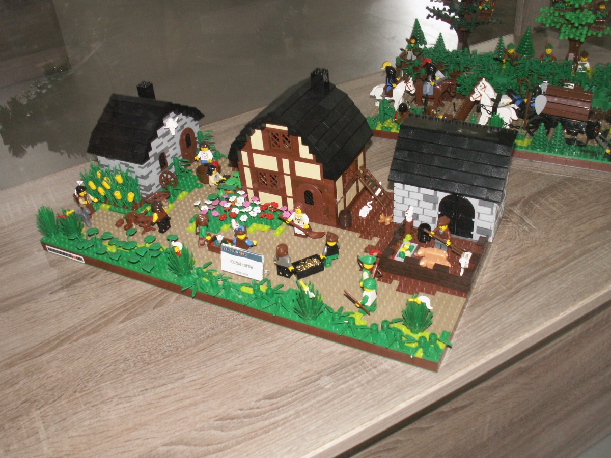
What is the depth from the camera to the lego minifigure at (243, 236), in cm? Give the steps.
Opposite edges: (244, 226), (244, 249)
Real size parallel to the image plane ≈ 2.6 cm
Size in the image = 249 - 226 = 23 px
Focal length ≈ 620 px
Depth = focal length · real size / size in the image = 620 · 2.6 / 23 = 70.1 cm
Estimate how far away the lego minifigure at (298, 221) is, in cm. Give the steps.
Opposite edges: (293, 210), (307, 236)
Real size parallel to the image plane ≈ 3.5 cm
Size in the image = √((307 - 293)² + (236 - 210)²) = 30 px
Depth = focal length · real size / size in the image = 620 · 3.5 / 30 = 72.3 cm
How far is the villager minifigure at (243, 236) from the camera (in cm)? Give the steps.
Opposite edges: (244, 226), (244, 249)
Real size parallel to the image plane ≈ 2.6 cm
Size in the image = 249 - 226 = 23 px
Depth = focal length · real size / size in the image = 620 · 2.6 / 23 = 70.1 cm
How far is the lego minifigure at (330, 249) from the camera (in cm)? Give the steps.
Opposite edges: (334, 233), (326, 267)
Real size parallel to the image plane ≈ 3.8 cm
Size in the image = √((334 - 326)² + (267 - 233)²) = 35 px
Depth = focal length · real size / size in the image = 620 · 3.8 / 35 = 67.3 cm
